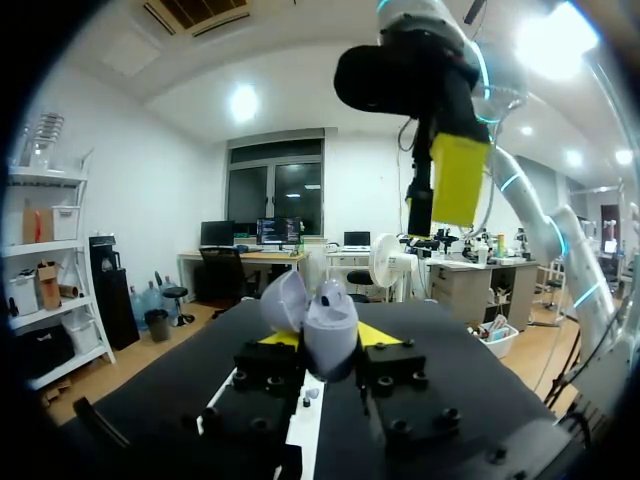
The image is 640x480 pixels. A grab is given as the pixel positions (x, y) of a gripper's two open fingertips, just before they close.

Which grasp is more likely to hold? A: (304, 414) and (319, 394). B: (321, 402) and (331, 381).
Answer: A

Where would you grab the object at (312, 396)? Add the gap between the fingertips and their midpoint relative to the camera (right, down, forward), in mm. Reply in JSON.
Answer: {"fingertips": [[305, 416], [322, 394]], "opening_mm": 53, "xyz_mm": [-20, 219, 226]}

